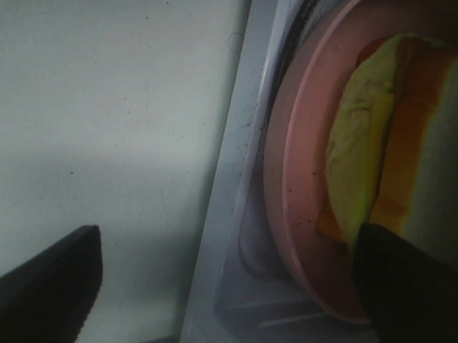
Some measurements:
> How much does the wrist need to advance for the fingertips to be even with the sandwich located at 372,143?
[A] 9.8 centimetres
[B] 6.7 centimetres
[A] 9.8 centimetres
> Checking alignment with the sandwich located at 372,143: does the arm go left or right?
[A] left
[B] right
[B] right
